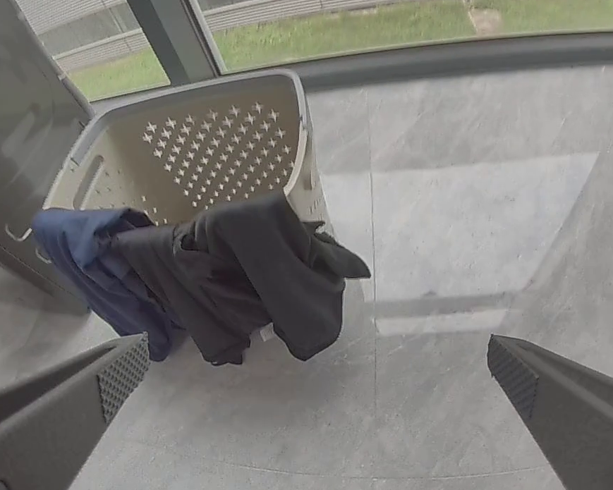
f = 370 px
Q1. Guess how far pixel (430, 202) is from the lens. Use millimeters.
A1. 729 mm

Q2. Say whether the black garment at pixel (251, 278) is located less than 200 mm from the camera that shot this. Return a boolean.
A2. False

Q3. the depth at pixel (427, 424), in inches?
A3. 21.2 in

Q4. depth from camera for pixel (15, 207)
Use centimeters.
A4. 56.8 cm

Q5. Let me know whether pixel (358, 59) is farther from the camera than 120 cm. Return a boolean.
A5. False

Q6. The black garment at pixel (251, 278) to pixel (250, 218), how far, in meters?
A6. 0.078 m

